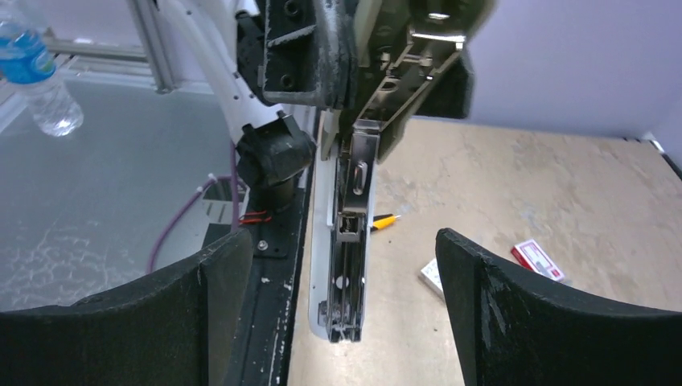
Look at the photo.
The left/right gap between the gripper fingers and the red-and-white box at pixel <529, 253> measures 265 mm right.
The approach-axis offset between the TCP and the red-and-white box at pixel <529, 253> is 170 mm.
